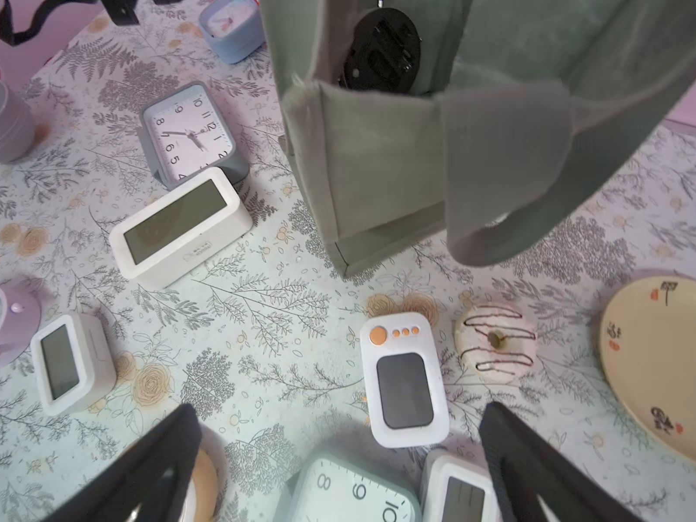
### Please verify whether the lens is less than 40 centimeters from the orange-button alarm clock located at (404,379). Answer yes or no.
Yes.

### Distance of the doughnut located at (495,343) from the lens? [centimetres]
27.5 centimeters.

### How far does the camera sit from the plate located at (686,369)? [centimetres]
28.0 centimeters.

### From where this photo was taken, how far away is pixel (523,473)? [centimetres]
7.8 centimeters.

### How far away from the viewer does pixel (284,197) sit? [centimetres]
37.2 centimeters.

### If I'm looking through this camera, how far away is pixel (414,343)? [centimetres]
26.5 centimeters.

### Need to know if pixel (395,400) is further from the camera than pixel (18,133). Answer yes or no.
No.

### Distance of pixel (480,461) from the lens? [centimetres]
26.7 centimeters.

